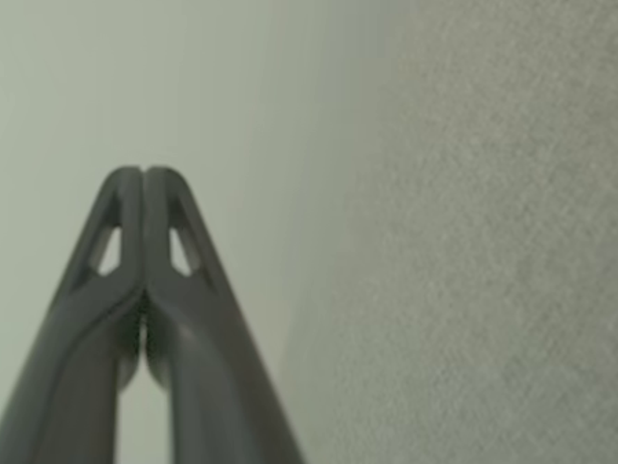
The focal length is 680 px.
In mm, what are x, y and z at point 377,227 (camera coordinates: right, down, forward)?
(35, -4, 387)

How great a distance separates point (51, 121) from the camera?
0.743 metres

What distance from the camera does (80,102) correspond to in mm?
731

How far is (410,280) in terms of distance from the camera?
337mm

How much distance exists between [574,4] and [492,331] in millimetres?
116

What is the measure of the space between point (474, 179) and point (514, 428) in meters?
0.092

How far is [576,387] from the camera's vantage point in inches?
8.93

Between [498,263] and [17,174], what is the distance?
2.214 ft

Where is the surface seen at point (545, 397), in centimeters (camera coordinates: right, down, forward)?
(7.1, 5.0, 23.9)

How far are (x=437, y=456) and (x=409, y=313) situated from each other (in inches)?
2.45

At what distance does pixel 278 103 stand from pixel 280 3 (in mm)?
124

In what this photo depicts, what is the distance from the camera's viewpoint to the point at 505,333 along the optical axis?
0.261 meters

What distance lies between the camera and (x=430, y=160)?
12.80 inches

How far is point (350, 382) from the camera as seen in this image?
40.4 cm

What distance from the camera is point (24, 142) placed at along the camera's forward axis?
2.478 ft

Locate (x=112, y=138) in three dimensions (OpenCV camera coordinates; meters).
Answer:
(-0.231, -0.111, 0.772)

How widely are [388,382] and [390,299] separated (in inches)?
1.54

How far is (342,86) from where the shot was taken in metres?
0.777
